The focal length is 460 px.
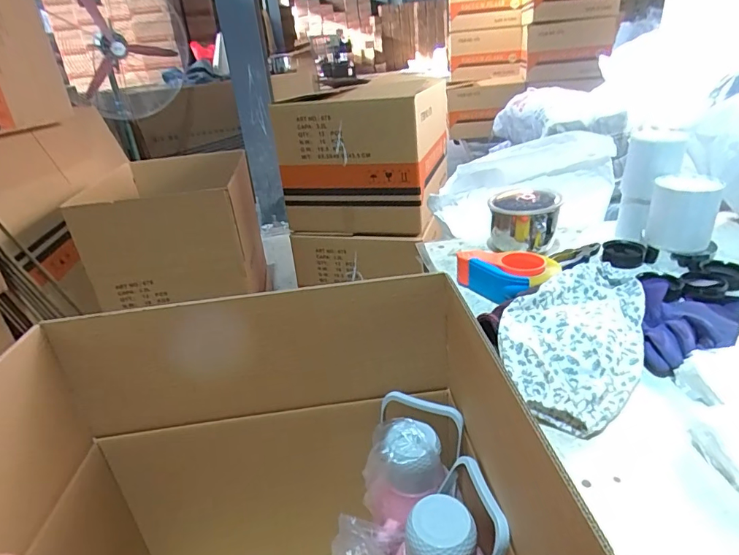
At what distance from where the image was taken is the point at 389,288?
765 millimetres

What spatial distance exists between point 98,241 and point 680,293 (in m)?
1.617

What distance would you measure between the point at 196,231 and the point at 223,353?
761 mm

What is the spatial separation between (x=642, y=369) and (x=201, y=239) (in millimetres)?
1273

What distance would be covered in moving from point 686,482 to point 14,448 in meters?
1.002

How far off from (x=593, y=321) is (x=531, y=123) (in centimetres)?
199.9

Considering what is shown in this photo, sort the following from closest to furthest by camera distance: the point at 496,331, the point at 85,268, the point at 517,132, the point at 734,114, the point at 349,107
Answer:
the point at 496,331, the point at 734,114, the point at 349,107, the point at 85,268, the point at 517,132

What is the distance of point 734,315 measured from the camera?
2.339 ft

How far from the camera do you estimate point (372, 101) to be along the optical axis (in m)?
1.381

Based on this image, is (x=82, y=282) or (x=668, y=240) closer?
(x=668, y=240)

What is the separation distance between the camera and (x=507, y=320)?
0.662 metres

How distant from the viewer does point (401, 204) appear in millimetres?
1537

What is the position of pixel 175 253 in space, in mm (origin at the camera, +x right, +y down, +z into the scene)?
(-638, -78, 1514)

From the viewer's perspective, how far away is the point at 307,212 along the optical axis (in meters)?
1.643

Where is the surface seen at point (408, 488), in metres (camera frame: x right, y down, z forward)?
(0.066, 0.357, 0.776)

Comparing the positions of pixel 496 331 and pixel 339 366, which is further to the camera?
pixel 339 366

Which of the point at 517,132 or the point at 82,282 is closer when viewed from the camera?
the point at 82,282

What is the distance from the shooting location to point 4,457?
0.803 metres

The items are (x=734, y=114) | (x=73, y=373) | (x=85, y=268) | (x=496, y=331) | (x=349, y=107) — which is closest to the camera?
(x=496, y=331)

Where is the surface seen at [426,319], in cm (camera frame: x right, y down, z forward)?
(10.0, 7.3, 80.0)

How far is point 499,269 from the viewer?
78.6 cm

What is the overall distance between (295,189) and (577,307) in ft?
3.797

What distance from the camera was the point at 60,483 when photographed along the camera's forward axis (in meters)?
0.832
